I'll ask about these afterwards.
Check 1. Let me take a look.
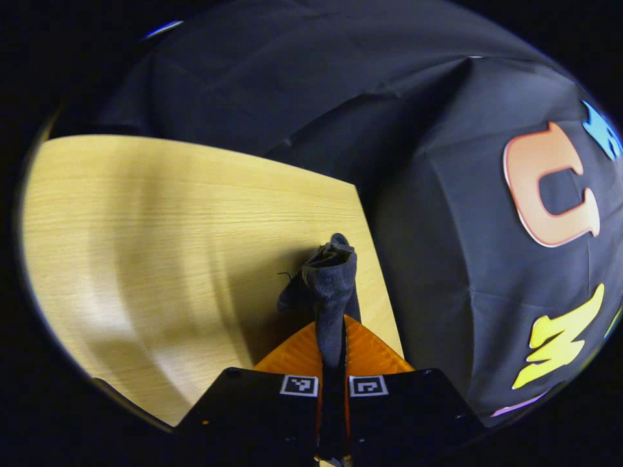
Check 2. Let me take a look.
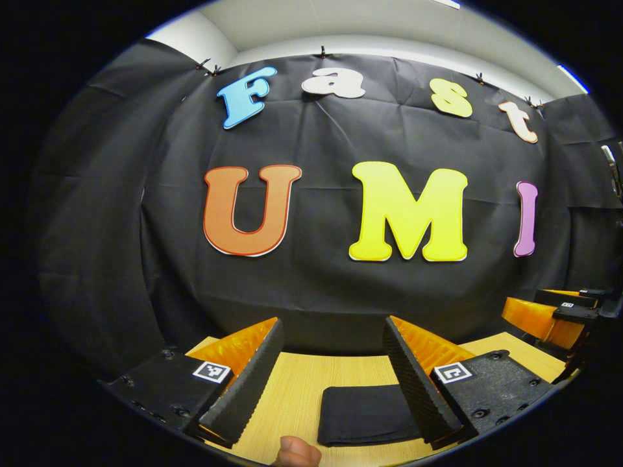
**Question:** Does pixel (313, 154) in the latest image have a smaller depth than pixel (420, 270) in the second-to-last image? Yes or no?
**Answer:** No.

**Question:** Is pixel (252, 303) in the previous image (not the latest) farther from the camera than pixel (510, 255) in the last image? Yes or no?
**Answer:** No.

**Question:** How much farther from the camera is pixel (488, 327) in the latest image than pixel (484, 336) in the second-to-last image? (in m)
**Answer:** 0.167

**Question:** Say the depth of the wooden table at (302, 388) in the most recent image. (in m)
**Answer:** 0.375

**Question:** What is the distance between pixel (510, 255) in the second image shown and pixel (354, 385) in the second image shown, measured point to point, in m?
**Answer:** 0.643

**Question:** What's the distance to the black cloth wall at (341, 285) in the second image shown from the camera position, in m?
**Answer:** 0.514

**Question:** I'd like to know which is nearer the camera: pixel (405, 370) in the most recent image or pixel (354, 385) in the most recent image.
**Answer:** pixel (405, 370) in the most recent image

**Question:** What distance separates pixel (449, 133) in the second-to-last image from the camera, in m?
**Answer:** 0.326

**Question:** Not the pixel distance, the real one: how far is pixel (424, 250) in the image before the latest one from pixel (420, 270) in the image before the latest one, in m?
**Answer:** 0.049

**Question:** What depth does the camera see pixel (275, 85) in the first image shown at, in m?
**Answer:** 0.407

